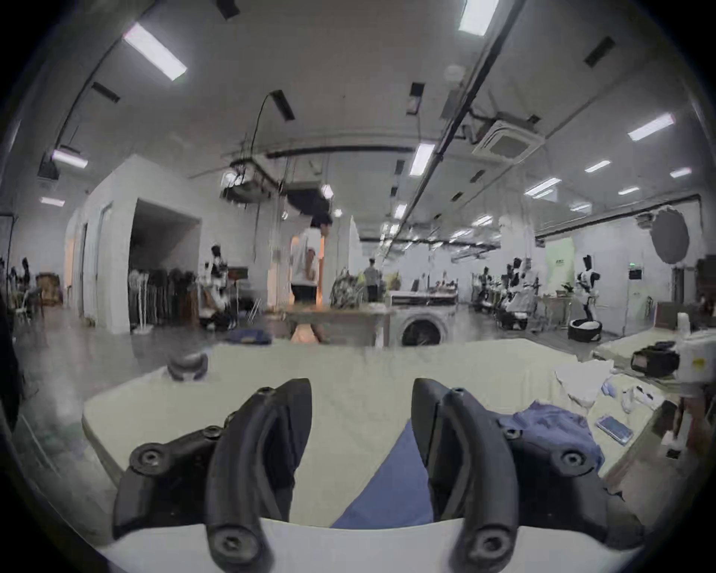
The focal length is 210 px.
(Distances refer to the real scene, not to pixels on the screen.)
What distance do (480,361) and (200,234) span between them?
18.304ft

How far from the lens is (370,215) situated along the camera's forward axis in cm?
863.5

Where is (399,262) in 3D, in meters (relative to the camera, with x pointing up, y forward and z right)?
(0.994, 8.242, 1.635)

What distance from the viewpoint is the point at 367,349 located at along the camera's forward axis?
3.850 feet

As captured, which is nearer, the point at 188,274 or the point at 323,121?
the point at 188,274

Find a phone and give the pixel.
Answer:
(614, 428)

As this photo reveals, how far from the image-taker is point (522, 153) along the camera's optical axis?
2.463 metres

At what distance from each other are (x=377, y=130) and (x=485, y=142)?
11.259ft

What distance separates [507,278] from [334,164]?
21.940ft

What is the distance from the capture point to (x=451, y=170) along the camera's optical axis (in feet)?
22.112

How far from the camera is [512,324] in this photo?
3.647 meters

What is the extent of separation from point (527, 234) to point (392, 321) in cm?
678.6

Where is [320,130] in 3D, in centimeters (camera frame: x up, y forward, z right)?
(448.6, 492.8, -108.3)

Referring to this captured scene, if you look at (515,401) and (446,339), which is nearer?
(515,401)

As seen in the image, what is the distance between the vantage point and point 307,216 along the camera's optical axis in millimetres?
6683

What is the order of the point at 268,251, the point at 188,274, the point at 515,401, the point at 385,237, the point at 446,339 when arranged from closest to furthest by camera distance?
the point at 515,401 < the point at 446,339 < the point at 188,274 < the point at 268,251 < the point at 385,237

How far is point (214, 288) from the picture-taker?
328.8 centimetres

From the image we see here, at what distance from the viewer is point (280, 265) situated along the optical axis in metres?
6.722
